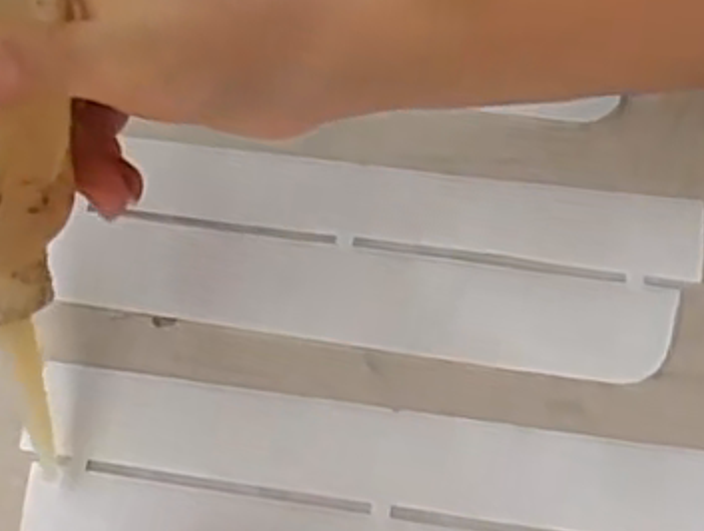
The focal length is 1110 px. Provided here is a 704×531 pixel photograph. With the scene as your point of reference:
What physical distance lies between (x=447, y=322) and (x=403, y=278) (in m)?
0.021

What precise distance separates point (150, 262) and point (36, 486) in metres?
0.084

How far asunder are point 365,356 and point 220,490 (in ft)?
0.204

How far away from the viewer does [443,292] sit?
36.6cm

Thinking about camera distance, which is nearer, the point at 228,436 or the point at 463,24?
the point at 463,24

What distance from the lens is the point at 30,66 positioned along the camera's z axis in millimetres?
275

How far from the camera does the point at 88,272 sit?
1.241 feet

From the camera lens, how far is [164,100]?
11.63 inches

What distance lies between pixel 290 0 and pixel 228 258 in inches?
3.99

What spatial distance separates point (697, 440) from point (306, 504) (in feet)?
0.390

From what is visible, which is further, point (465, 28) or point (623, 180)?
point (623, 180)

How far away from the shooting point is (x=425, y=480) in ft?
1.104

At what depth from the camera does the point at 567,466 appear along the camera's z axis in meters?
0.336

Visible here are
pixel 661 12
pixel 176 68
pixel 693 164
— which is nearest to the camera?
pixel 176 68

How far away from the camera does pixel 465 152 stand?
39.1cm

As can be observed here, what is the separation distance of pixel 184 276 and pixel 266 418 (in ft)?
0.193

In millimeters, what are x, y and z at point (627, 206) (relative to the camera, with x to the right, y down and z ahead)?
(92, -20, 377)

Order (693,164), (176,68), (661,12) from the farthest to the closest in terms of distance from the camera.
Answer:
(693,164) → (661,12) → (176,68)

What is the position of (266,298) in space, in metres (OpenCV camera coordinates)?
(-0.029, 0.011, 0.371)

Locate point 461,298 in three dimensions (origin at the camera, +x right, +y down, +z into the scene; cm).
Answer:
(3.6, 1.1, 36.5)

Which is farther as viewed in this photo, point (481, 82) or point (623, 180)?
point (623, 180)

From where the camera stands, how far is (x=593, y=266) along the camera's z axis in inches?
14.48

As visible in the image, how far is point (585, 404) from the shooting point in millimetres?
346
